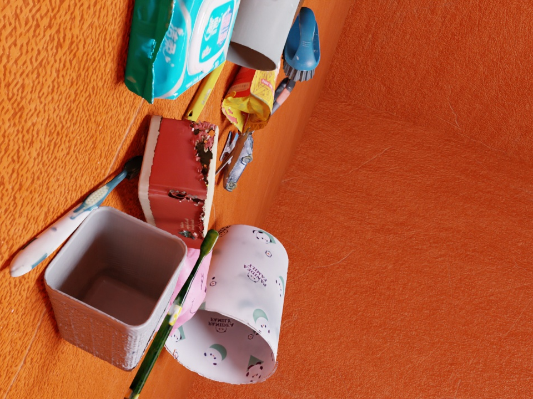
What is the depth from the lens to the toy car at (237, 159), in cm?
92.9
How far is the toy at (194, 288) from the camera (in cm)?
77.1
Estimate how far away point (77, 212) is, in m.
0.396
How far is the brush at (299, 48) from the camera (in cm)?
78.9
